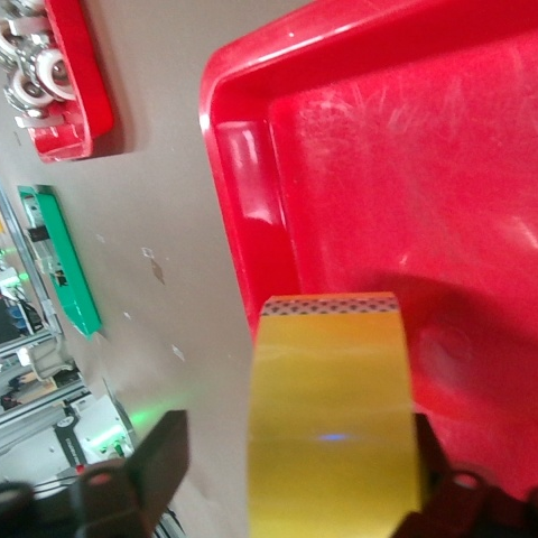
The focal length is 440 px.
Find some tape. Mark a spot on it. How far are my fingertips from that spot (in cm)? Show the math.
Where the fingertips would meet: at (300, 428), depth ≈ 16.4 cm
Tape: at (332, 416), depth ≈ 13.5 cm
Ahead = object depth - fingertip depth = 13.5 - 16.4 = -2.9 cm
Right of the fingertips ≈ 1.2 cm
Down from the fingertips ≈ -1.4 cm
Straight-line distance = √(ahead² + right² + down²) = √((-2.9)² + 1.2² + (-1.4)²) = 3.4 cm
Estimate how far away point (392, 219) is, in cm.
19.3
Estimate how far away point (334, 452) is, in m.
0.130
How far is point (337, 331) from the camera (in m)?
0.154
